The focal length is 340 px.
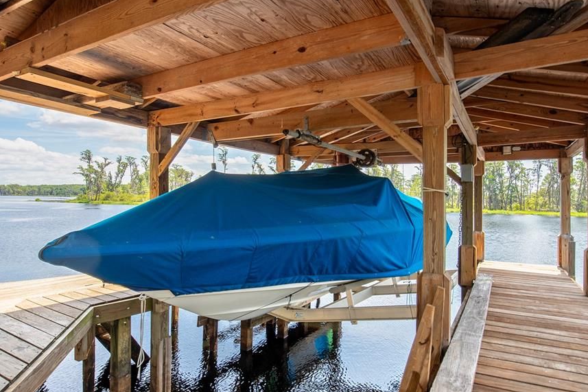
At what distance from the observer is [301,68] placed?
10.6 feet

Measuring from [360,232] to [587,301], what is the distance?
3930mm

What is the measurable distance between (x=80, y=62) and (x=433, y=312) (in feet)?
12.3

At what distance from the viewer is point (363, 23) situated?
91.8 inches

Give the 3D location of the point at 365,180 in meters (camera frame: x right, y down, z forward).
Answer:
(0.82, -0.17, 3.88)

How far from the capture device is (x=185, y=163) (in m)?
47.0

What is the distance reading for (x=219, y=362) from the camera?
5897mm

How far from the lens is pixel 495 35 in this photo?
8.61ft

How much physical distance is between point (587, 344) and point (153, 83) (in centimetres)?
500

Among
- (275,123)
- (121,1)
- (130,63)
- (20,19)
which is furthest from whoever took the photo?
(275,123)

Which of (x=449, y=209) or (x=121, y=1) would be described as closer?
(x=121, y=1)

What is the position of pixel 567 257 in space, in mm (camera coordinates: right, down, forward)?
(5308, 1186, 6404)

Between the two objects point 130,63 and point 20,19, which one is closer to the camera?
point 20,19

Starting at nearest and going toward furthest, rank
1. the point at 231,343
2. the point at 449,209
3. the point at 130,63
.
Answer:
the point at 130,63, the point at 231,343, the point at 449,209

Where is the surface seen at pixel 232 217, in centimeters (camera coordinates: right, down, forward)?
(-48, 17, 271)

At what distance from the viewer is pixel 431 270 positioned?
2635 millimetres

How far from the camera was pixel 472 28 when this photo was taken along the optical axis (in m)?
2.69

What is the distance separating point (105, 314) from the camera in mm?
3869

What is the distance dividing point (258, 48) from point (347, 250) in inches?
71.7

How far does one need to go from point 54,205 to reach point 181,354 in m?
33.9

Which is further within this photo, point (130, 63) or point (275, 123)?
point (275, 123)

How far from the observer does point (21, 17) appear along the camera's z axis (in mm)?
2809

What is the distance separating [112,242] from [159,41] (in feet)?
5.53
